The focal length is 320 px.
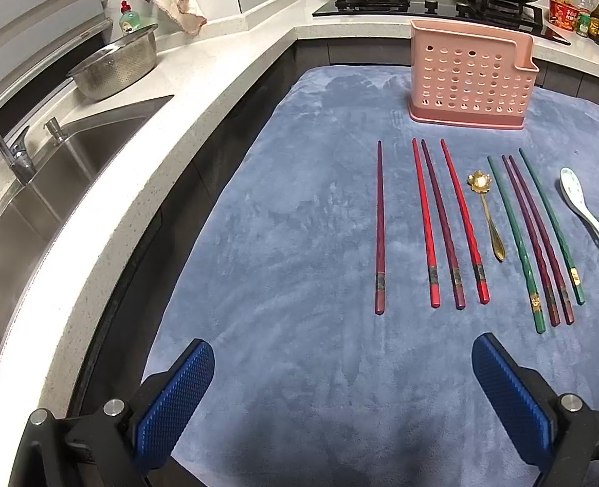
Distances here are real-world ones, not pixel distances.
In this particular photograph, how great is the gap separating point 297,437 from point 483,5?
1.152 meters

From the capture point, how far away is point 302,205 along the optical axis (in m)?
0.353

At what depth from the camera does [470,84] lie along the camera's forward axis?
0.340 metres

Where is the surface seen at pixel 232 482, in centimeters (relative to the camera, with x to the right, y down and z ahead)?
(-6.1, 19.1, 19.8)

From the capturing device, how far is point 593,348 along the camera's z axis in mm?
183

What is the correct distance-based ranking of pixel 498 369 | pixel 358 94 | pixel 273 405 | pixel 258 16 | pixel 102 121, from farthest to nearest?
pixel 258 16 > pixel 102 121 > pixel 358 94 > pixel 273 405 > pixel 498 369

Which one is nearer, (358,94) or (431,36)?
(431,36)

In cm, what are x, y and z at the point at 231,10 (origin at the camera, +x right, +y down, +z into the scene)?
(-20.7, -62.2, 66.7)

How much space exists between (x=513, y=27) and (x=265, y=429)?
1029 millimetres

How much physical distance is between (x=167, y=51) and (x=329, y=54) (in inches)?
19.58

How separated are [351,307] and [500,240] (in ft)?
0.551

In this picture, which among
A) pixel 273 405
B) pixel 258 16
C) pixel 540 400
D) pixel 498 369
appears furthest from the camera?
pixel 258 16

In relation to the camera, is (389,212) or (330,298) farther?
(389,212)

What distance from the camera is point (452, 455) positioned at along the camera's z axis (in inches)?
6.97

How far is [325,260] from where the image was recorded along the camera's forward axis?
304 mm

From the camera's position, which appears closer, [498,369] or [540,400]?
[540,400]

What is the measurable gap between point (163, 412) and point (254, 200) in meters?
0.315

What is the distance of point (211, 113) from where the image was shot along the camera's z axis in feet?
1.423

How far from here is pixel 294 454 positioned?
205 millimetres

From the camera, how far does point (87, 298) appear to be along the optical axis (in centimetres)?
26.2

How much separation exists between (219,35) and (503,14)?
858mm

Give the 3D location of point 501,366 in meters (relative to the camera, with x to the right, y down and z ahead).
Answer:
(0.061, 0.039, 0.077)

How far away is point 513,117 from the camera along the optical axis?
364 millimetres
